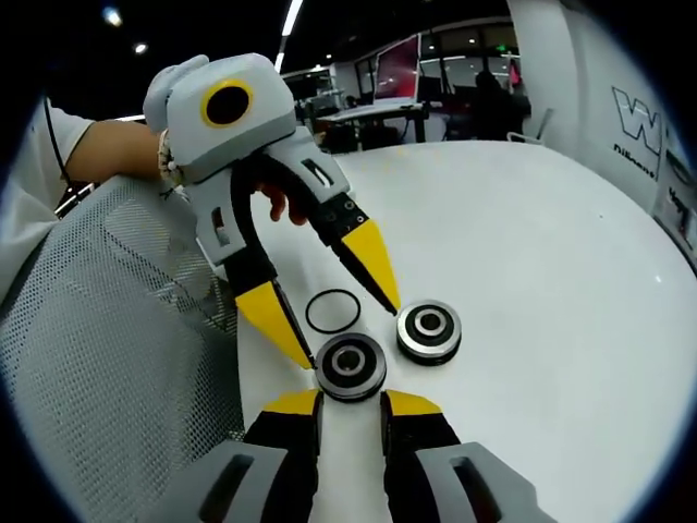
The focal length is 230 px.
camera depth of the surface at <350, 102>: 3379 mm.
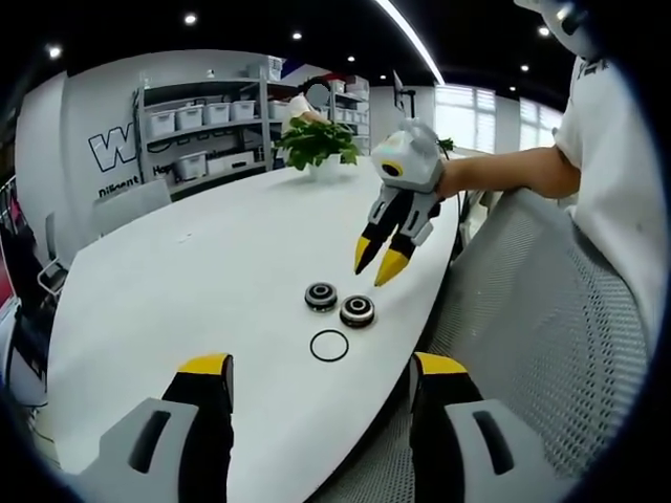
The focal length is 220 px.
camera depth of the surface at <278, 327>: 258 mm.
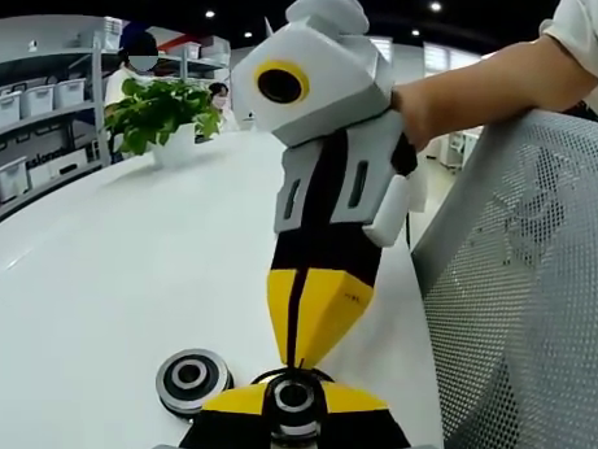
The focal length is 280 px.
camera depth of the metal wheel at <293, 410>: 103 mm.
